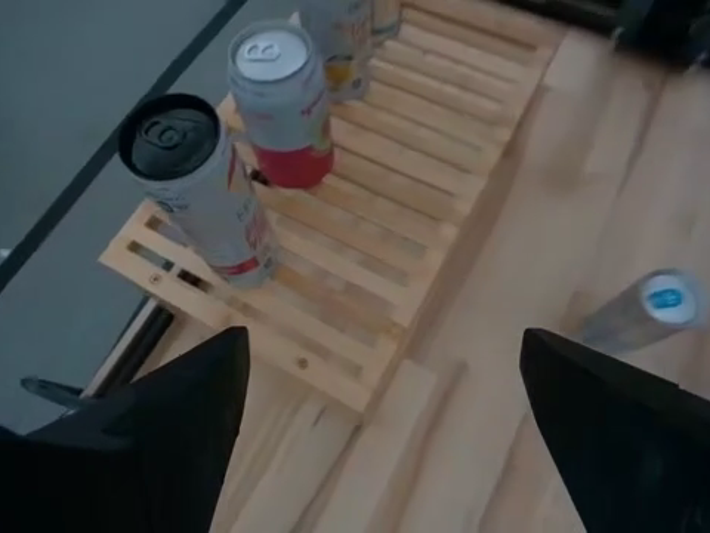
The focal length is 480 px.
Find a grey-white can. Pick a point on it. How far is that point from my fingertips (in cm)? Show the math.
Where the fingertips would meet: pixel (393, 355), depth ≈ 11.0 cm
Grey-white can: pixel (660, 308), depth ≈ 38.7 cm
Forward = object depth - fingertip depth = 38.7 - 11.0 = 27.7 cm
Right of the fingertips ≈ 24.4 cm
Down from the fingertips ≈ 1.1 cm
Total distance = √(forward² + right² + down²) = √(27.7² + 24.4² + 1.1²) = 36.9 cm
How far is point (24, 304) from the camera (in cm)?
148.7
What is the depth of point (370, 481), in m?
0.47
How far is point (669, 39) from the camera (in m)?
0.63
